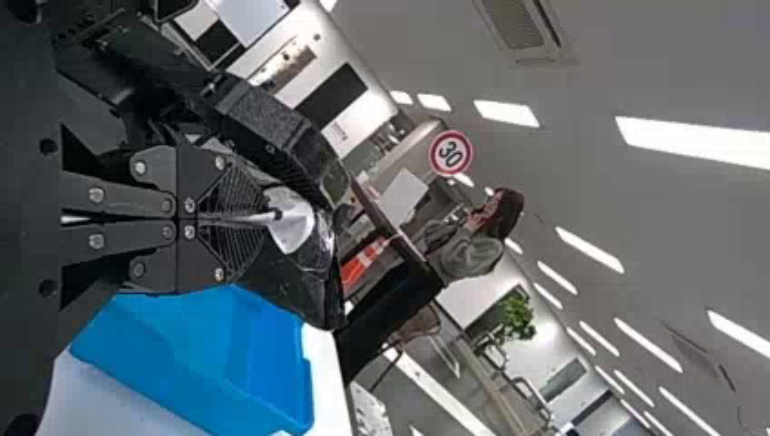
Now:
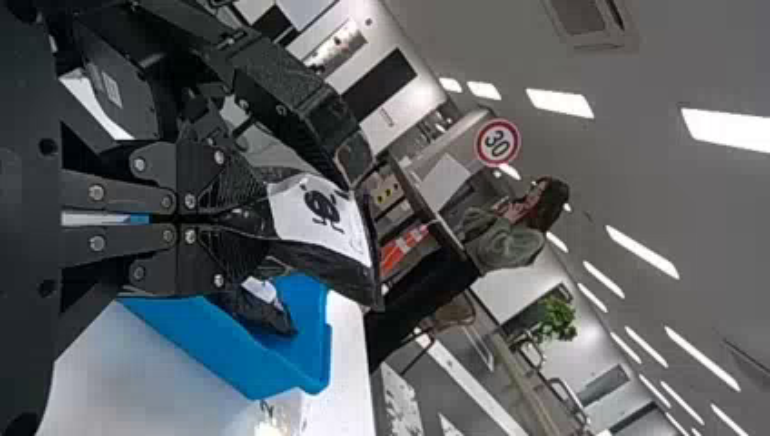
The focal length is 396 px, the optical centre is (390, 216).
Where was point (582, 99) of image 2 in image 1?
[527, 109]
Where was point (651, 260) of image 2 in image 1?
[598, 258]
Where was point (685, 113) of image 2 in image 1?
[619, 121]
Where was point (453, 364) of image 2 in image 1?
[420, 374]
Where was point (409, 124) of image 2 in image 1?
[363, 136]
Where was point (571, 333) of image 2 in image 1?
[530, 332]
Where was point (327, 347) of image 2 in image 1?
[308, 386]
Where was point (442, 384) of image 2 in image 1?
[411, 395]
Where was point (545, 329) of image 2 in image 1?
[506, 330]
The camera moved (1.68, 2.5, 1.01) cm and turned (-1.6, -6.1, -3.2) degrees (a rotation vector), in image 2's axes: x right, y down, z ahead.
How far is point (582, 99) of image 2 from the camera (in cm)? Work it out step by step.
Match in image 1: (527, 109)
Lens distortion: small
Without the rotation = (527, 109) rotated by (1.6, 6.1, 3.2) degrees = (584, 101)
Disparity in x = 584 - 582 = 2 px, too small to triangulate
Depth by eye ~ 367.7 cm
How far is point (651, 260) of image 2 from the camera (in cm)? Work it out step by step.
Match in image 1: (598, 258)
Lens distortion: small
Without the rotation = (598, 258) rotated by (1.6, 6.1, 3.2) degrees = (652, 263)
Disparity in y = 263 - 260 = 3 px, too small to triangulate
Depth by eye ~ 444.4 cm
